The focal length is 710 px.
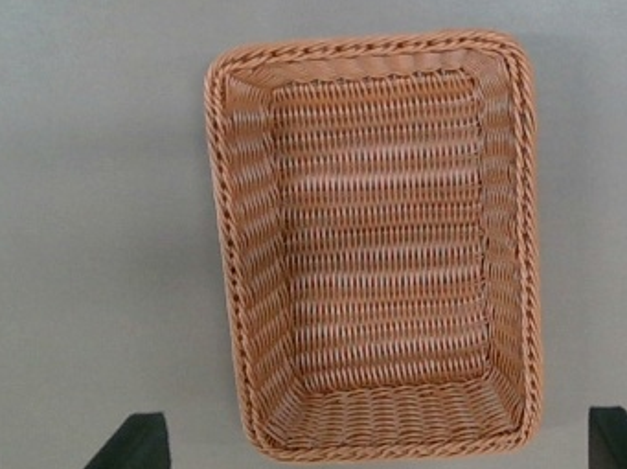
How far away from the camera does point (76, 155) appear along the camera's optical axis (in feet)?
2.079

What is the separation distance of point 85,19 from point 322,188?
23.8 centimetres

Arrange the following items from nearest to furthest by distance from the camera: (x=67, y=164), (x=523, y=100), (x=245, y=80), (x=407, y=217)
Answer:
(x=523, y=100) → (x=245, y=80) → (x=407, y=217) → (x=67, y=164)

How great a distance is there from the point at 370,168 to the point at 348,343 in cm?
15.5

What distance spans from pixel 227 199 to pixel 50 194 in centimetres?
17.8

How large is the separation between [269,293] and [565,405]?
27.8cm

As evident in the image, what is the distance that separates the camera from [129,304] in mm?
659

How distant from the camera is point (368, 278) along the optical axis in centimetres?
61.4

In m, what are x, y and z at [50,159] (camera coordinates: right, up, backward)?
(-0.220, 0.066, -0.638)

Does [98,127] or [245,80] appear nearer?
[245,80]

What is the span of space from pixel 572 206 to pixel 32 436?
1.724ft

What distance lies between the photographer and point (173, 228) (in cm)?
63.5

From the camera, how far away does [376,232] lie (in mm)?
603

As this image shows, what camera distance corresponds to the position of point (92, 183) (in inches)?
25.08

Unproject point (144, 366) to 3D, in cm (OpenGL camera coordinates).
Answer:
(-14.6, -11.5, -67.2)

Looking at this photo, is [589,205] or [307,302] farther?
[307,302]

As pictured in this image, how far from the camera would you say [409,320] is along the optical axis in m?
0.618

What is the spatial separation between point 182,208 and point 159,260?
5.1 centimetres

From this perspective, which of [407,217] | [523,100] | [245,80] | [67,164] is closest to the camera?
[523,100]

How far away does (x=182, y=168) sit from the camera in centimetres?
62.0

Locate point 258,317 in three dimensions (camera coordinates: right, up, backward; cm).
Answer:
(-4.2, -6.5, -59.6)

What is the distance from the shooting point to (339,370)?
642mm
